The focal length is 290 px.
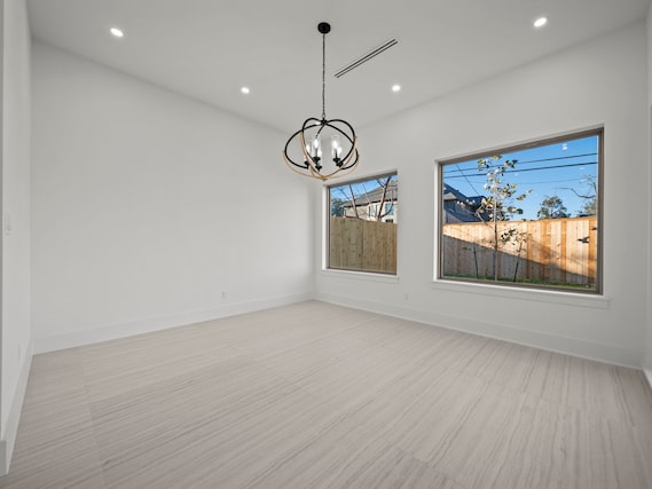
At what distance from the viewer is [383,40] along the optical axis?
9.49ft

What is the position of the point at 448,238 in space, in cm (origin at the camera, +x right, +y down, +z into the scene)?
(174, -8, 399)

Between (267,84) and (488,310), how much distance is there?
13.1 ft

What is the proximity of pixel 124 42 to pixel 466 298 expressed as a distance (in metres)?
4.78

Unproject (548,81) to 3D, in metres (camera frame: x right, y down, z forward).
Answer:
(2.41, -1.76, 3.01)

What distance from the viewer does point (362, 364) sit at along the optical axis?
271cm

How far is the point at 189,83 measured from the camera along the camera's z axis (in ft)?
12.4

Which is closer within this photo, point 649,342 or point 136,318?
point 649,342

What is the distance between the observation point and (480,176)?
3.72 meters

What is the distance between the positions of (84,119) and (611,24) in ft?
17.7

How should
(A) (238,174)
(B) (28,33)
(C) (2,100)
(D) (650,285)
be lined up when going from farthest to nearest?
(A) (238,174), (B) (28,33), (D) (650,285), (C) (2,100)

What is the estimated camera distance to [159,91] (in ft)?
12.7

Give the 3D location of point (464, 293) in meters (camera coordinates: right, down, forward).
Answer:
(1.80, 0.64, 3.65)

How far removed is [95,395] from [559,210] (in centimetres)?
471

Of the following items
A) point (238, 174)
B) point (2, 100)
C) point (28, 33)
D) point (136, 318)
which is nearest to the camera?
point (2, 100)

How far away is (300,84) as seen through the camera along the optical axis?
12.2ft

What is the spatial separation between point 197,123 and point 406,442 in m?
4.47

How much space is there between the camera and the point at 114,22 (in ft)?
9.14

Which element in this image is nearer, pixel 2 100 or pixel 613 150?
pixel 2 100

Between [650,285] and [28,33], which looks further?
[28,33]

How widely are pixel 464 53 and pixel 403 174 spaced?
65.3 inches

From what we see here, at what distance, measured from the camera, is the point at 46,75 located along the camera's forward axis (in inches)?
123

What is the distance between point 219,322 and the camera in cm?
419
